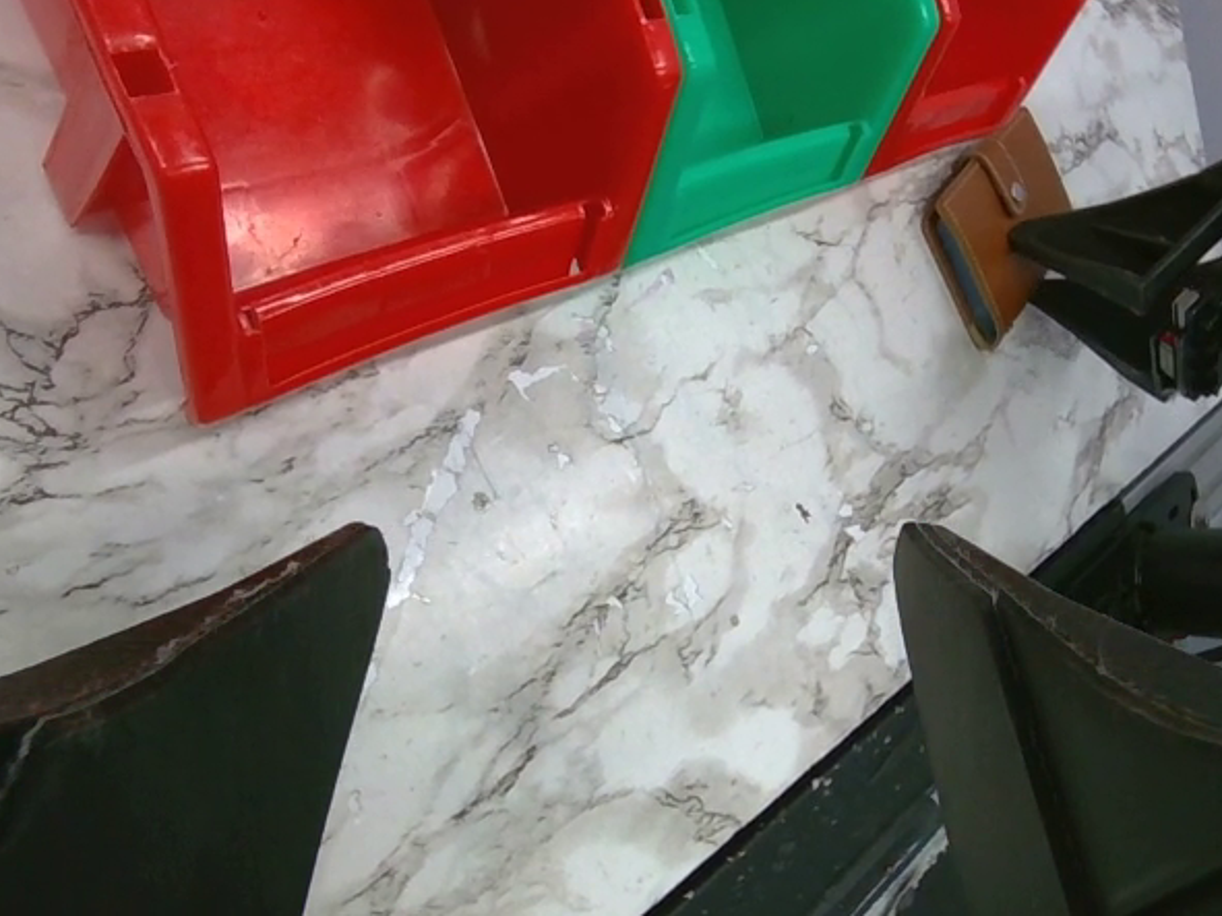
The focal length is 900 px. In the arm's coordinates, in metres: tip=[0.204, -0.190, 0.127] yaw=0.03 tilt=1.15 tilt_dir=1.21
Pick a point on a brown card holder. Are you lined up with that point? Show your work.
Brown card holder: at (1003, 191)
Where the gripper would land if it went straight down: (372, 546)
Error right in the image ≈ 0.290 m
Error up in the image ≈ 0.168 m
Image right, in the arm's axes = (cos(yaw), sin(yaw)) = (cos(0.03), sin(0.03)) = (1.000, 0.030)
Image up, in the arm's axes = (-sin(yaw), cos(yaw)) = (-0.030, 1.000)
Move = error right · image right + error up · image up = 0.290 · (1.000, 0.030) + 0.168 · (-0.030, 1.000) = (0.285, 0.177) m
Target = tip + move = (0.204, -0.190) + (0.285, 0.177) = (0.489, -0.013) m
Length of the move = √(0.285² + 0.177²) = 0.335 m
Lined up (within 0.02 m)? 0.335 ≥ 0.02, so no
